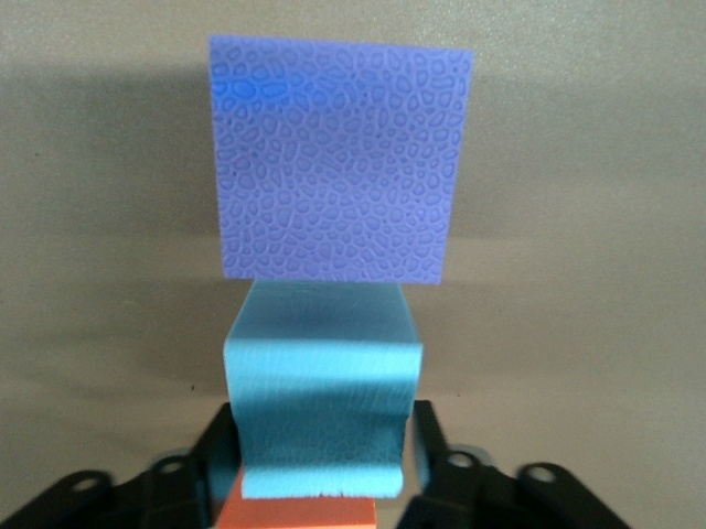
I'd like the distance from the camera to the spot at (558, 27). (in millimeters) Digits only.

147

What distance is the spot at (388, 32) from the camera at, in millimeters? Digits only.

146

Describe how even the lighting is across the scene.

The lighting is uneven, with soft shadows falling across the background and the light blue block.

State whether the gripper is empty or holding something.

Holding a light blue block

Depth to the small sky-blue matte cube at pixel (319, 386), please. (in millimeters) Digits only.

128

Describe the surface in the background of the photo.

It is a plain, greyish-beige surface.

